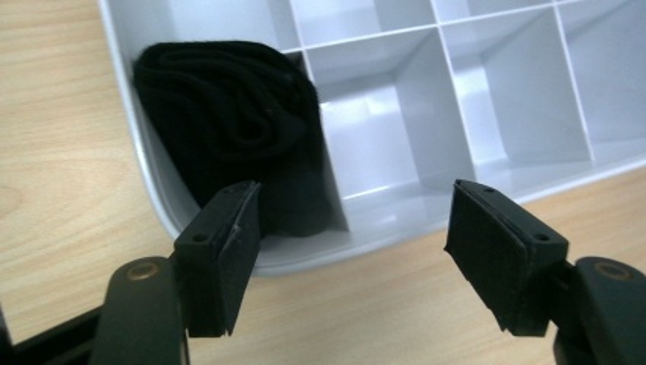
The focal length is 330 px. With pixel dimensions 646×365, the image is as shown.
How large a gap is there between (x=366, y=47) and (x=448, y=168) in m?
0.07

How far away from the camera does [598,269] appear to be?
6.3 cm

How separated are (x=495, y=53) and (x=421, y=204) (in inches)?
4.40

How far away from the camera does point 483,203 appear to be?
0.274ft

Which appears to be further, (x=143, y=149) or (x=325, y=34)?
(x=325, y=34)

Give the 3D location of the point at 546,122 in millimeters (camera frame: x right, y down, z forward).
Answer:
(120, -33, 177)

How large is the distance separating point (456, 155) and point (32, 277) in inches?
8.53

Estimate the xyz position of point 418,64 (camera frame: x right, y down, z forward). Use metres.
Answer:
(0.048, -0.059, 0.165)

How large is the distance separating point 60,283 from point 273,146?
13.8 cm

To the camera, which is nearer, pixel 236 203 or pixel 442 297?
pixel 236 203

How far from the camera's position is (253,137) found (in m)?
0.12

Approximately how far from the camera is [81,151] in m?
0.17

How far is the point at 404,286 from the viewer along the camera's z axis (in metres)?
0.20

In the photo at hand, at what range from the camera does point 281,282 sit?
18.6 centimetres

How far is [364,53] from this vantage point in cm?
15.2

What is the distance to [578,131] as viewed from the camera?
16.1 cm

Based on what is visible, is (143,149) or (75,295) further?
(75,295)

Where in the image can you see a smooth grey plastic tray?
(396, 221)
